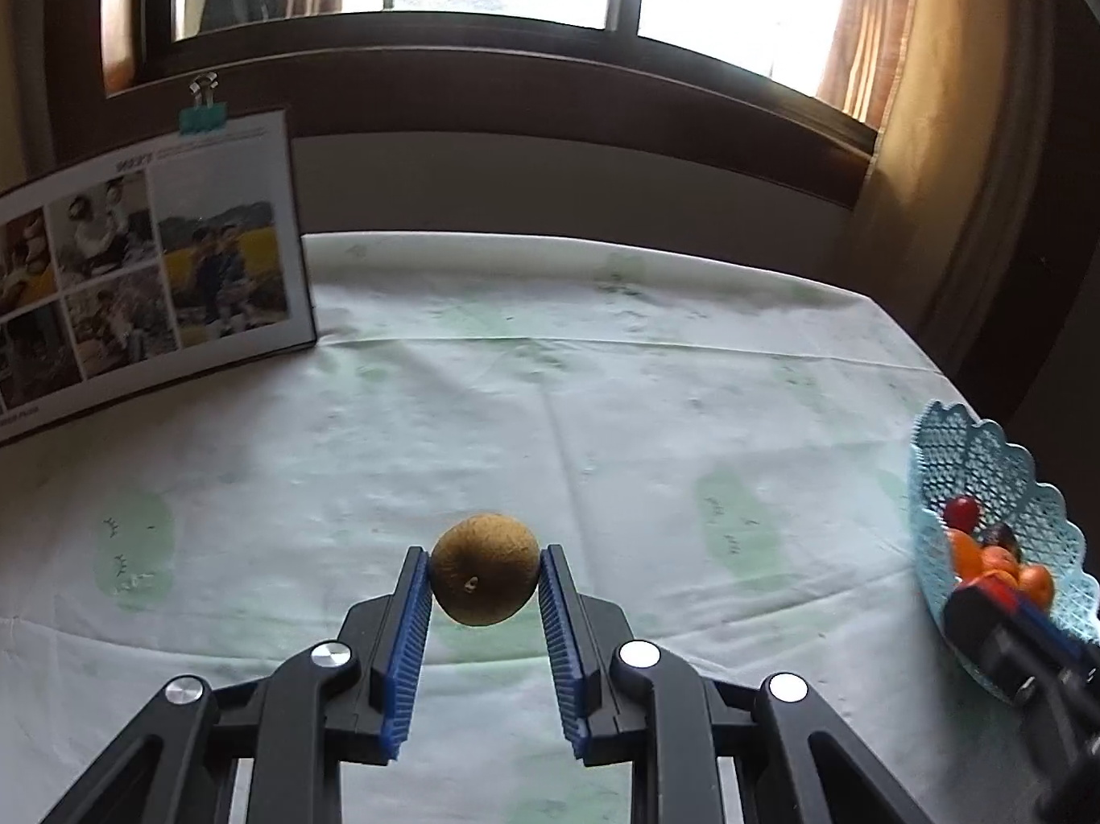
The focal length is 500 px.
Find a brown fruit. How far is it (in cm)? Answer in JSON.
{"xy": [482, 573], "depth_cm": 11.0}
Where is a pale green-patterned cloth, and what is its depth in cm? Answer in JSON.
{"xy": [692, 424], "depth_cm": 25.3}
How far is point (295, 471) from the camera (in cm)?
21.0
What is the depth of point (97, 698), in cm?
12.2
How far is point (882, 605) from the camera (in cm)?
17.4
